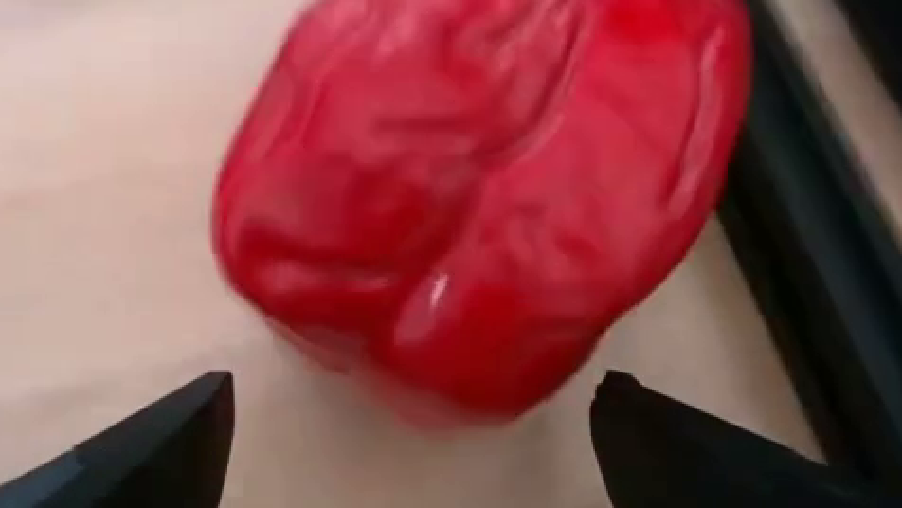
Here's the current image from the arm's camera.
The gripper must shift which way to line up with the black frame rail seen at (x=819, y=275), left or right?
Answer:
Right for the black frame rail seen at (x=819, y=275).
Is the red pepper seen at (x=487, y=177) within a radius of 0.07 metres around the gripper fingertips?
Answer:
yep
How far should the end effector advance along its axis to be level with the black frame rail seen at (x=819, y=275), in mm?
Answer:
Still 18 millimetres.
